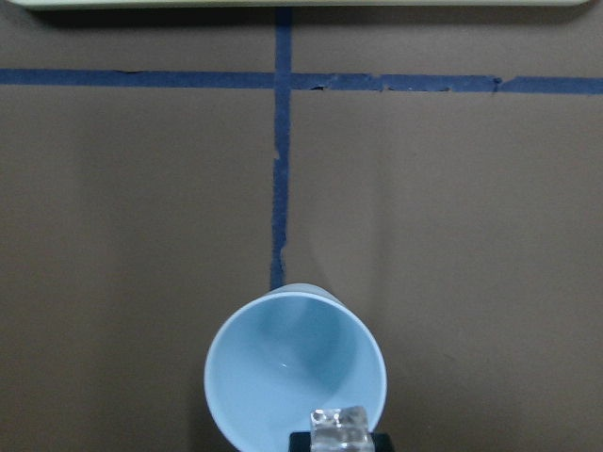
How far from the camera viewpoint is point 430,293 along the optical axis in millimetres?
262

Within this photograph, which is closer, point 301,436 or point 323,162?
point 301,436

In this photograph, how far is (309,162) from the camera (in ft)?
0.862

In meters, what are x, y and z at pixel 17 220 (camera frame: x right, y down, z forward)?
(-0.179, -0.002, 0.273)

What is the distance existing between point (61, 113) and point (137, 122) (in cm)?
4.8

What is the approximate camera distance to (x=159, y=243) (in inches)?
10.59

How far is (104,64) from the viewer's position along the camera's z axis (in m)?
0.266

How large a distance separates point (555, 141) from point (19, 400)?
0.368 meters

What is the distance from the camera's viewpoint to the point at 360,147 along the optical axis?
261mm

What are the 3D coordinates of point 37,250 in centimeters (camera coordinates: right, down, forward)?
(-16.6, 1.7, 27.3)

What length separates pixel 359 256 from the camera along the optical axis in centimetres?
26.3

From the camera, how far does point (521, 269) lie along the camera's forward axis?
259mm

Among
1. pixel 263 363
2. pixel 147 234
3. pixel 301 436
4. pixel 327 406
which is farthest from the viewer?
pixel 147 234

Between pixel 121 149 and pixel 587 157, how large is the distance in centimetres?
27.9

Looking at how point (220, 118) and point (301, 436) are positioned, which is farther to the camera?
point (220, 118)

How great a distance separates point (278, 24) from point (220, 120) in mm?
67

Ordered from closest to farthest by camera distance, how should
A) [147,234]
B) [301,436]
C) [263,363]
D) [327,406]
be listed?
[301,436]
[327,406]
[263,363]
[147,234]

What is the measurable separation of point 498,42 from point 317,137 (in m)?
0.120

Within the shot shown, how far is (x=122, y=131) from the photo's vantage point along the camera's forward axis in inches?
10.53

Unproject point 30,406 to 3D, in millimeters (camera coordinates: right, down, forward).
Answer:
(-173, 116, 276)

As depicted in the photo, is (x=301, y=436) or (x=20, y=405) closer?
(x=301, y=436)

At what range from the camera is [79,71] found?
267 mm

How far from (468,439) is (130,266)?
23.2 centimetres
